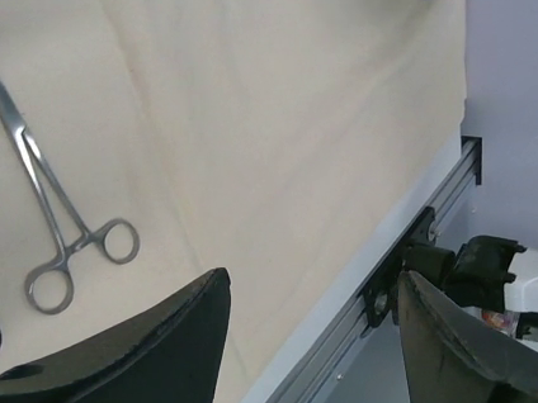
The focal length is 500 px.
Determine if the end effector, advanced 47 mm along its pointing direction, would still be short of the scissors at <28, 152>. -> yes
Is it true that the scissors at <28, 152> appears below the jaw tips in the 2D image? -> no
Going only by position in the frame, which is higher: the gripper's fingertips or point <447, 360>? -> the gripper's fingertips
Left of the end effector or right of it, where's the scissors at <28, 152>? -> left
